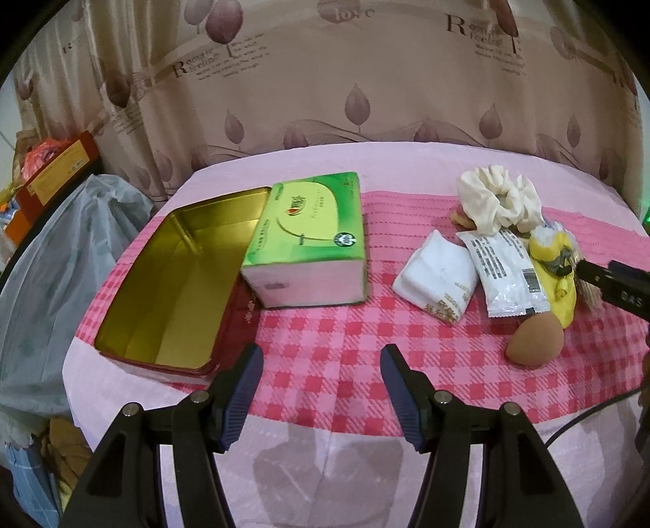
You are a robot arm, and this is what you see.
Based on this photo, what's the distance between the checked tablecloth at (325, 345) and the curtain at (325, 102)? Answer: ~46.5 centimetres
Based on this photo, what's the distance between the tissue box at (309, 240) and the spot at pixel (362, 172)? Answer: ~24.3 centimetres
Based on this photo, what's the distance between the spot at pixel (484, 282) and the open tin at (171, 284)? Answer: ~36.5 centimetres
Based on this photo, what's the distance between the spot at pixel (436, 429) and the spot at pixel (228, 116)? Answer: ~63.9 centimetres
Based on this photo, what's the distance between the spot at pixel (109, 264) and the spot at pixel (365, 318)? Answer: ~83.7 centimetres
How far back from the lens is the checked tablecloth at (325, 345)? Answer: ~21.3 centimetres
